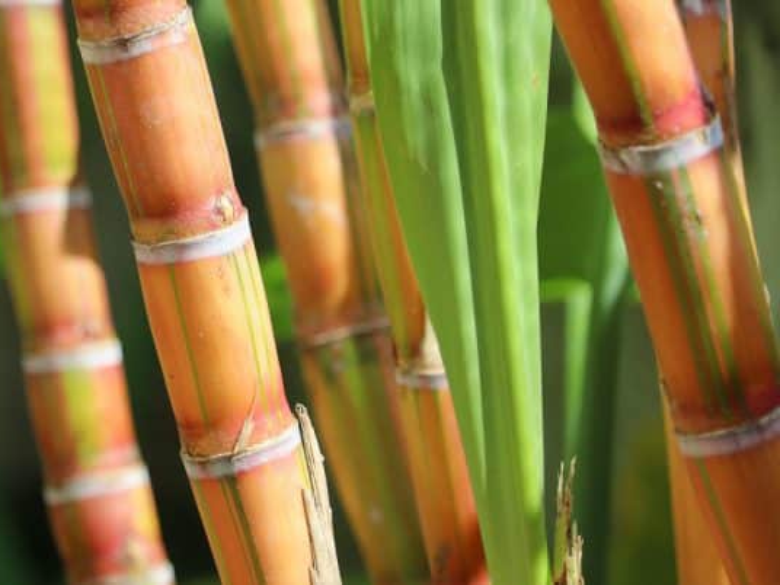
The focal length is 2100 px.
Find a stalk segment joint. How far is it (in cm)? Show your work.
Pixel: (664, 152)
Opposite edges: (604, 166), (723, 137)
Apparent size = sqrt((723 - 604)^2 + (166 - 137)^2) = 122 px
Actual size ≈ 3.7 cm
Distance = focal length * actual size / apparent size = 2100 * 3.7 / 122 = 63.7 cm
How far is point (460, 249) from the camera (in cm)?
67.2
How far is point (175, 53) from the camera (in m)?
0.663
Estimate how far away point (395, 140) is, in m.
0.671
